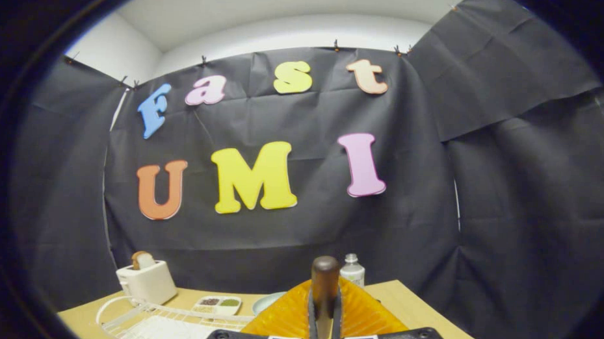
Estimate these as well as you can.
What depth would a depth sensor at the camera report for the spot at 180,228, in m?
~0.803 m

Depth to the spot at 383,293, please. In m, please.
~0.520 m

please estimate depth for the spot at 478,228
In m, please.
~0.590 m

The spot at 320,104 is how far from the camera, in m?
~0.983 m

How far off is the spot at 394,129 from whoever took this picture, in m?
~0.893 m

